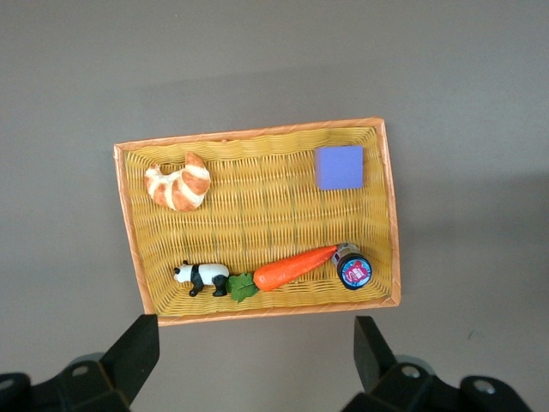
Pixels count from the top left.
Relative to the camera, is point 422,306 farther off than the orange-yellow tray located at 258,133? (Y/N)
Y
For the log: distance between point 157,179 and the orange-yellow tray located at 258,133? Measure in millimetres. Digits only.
172
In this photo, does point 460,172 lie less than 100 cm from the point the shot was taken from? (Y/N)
Y
